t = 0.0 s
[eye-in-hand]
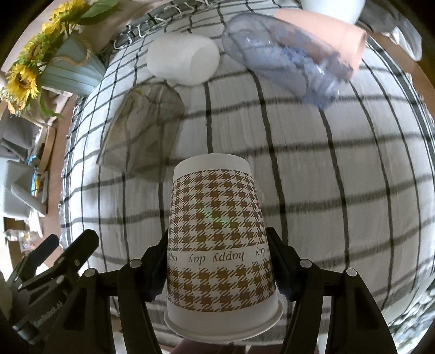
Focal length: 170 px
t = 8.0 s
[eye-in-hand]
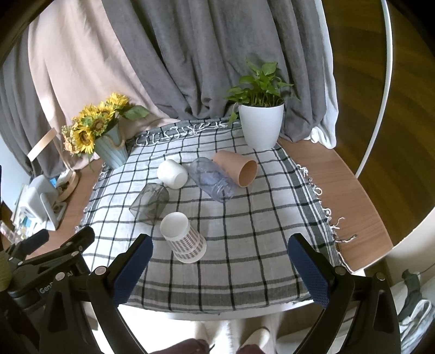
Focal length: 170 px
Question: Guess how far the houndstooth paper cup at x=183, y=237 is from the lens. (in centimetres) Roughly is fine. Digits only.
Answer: 25

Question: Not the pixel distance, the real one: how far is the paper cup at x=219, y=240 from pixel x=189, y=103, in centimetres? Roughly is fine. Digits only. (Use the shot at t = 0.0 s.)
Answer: 16

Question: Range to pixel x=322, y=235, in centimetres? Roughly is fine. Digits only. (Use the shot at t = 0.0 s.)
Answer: 12

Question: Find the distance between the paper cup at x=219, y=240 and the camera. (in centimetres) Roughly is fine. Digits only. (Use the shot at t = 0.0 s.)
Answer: 7

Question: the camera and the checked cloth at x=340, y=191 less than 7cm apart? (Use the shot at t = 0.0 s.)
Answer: no

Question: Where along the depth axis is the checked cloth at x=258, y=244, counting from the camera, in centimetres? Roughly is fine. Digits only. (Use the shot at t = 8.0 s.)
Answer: 31

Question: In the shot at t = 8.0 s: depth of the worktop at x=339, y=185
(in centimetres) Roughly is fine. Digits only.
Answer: 38

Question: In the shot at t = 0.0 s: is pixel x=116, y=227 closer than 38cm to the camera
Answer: yes

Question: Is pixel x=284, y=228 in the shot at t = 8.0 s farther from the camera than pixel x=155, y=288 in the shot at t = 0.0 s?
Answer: yes

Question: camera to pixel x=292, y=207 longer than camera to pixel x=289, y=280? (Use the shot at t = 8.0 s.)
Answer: yes

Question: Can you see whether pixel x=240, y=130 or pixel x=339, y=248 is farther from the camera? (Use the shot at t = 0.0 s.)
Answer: pixel x=240, y=130

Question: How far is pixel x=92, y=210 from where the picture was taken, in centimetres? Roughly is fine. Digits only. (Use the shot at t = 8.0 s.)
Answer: 43

